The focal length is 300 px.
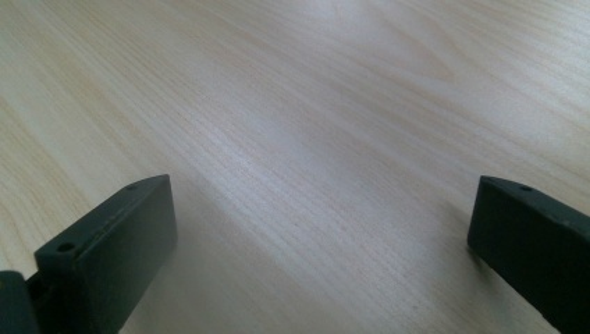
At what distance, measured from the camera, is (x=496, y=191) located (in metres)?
0.072

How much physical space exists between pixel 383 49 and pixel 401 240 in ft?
0.279

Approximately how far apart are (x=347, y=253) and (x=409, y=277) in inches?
0.78

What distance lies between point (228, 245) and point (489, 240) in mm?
73

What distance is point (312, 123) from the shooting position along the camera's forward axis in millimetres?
117

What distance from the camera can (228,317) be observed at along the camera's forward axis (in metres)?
0.087

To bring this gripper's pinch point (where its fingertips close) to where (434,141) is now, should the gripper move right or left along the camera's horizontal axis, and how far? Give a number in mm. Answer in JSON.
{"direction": "right", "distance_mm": 44}

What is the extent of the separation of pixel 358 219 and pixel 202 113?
2.82 inches

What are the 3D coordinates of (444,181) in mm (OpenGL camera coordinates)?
(53, -5, -106)

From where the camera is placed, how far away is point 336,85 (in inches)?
4.93

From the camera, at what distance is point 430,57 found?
0.434ft

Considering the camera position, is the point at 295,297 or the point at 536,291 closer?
the point at 536,291

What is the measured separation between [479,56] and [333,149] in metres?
0.082

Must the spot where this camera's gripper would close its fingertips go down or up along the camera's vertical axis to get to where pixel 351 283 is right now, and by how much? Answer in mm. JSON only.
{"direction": "down", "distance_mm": 29}

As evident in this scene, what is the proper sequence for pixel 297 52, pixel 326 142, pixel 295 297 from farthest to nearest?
1. pixel 297 52
2. pixel 326 142
3. pixel 295 297

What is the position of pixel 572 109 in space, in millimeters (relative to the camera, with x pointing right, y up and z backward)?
(111, 23, -120)

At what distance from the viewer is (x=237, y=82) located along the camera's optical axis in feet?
0.414

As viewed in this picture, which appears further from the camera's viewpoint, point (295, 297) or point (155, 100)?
point (155, 100)

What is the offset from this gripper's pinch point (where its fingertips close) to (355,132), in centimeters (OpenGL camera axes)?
(1.4, 1.9, -0.3)

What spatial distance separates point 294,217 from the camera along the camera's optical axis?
100mm

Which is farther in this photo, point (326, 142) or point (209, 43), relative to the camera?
point (209, 43)

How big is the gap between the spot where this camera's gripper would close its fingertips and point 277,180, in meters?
0.016

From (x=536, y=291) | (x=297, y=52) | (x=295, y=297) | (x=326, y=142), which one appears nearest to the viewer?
(x=536, y=291)

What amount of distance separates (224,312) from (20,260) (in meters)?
0.067

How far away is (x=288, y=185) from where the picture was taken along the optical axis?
0.105 meters

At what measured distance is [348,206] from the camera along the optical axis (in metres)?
0.102

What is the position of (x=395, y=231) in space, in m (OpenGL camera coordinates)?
(0.033, -0.021, -0.098)
